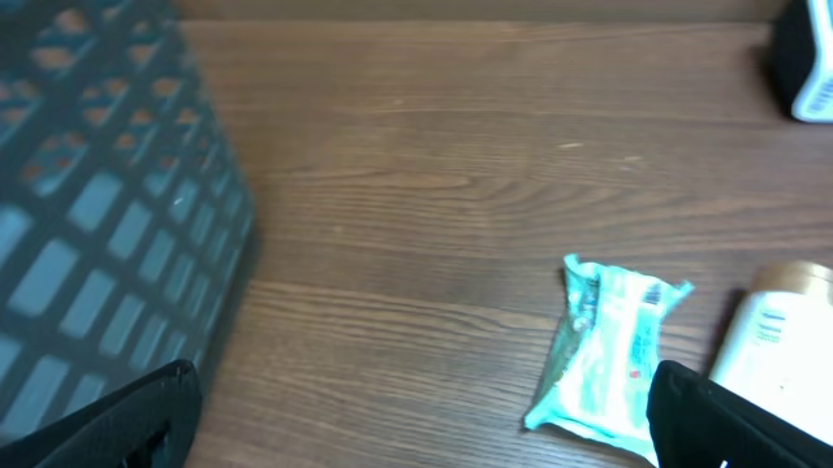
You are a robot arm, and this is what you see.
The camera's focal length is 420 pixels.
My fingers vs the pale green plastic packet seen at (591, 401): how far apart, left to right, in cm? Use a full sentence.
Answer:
The arm's lateral step to align the jaws with the pale green plastic packet seen at (591, 401) is 9.8 centimeters right.
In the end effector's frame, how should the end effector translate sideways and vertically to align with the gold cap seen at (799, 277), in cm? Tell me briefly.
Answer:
Move the gripper 22.4 centimeters right and 5.8 centimeters down.
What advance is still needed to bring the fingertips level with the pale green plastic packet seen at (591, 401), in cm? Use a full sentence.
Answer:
Looking down the gripper's axis, the fingertips are behind the pale green plastic packet seen at (591, 401) by 10.1 centimeters.
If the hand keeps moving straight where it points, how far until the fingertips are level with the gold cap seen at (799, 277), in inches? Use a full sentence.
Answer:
The along-axis distance from the fingertips to the gold cap seen at (799, 277) works out to 5.5 inches.
